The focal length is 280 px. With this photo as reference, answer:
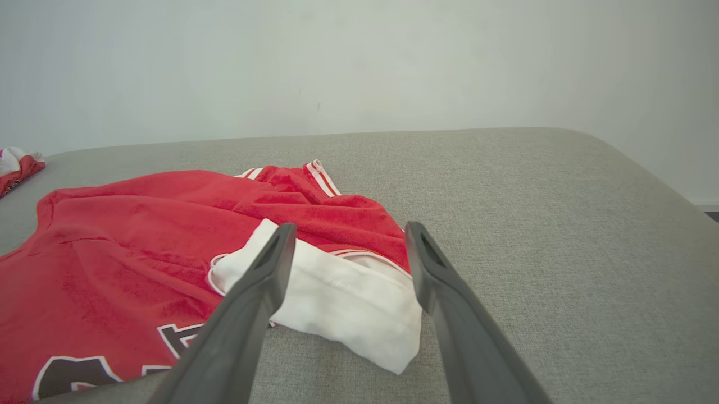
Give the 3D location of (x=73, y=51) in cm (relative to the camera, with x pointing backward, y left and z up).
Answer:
(-54.7, 61.3, 36.7)

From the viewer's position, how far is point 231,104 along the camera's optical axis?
59.2 centimetres

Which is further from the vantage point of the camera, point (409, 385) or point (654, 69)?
point (654, 69)

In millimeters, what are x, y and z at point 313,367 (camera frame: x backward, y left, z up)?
(-174, 30, -93)

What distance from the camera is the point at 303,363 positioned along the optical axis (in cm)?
17.7

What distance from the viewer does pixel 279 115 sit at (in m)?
0.60

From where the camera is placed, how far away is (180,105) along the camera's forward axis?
1.977 ft

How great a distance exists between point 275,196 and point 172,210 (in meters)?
0.09

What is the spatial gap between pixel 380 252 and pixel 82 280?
0.23 metres

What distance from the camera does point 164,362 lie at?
174 millimetres

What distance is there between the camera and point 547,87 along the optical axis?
0.52 meters

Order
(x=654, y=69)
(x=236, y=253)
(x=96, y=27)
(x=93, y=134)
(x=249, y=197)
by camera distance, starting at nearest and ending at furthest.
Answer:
1. (x=236, y=253)
2. (x=249, y=197)
3. (x=654, y=69)
4. (x=96, y=27)
5. (x=93, y=134)

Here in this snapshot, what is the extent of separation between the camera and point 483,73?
515 mm

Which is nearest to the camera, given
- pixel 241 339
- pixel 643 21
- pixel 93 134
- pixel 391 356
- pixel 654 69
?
pixel 241 339

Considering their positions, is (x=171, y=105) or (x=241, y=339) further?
(x=171, y=105)

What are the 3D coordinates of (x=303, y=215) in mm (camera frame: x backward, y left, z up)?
(-211, 43, 6)

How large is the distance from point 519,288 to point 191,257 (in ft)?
0.80

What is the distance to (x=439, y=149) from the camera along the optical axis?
0.37 metres

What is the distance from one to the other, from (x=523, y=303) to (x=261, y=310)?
18.8 cm

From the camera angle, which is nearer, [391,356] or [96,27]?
[391,356]

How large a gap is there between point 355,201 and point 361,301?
10.2 cm

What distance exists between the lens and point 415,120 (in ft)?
1.90

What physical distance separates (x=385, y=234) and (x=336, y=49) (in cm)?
45.8
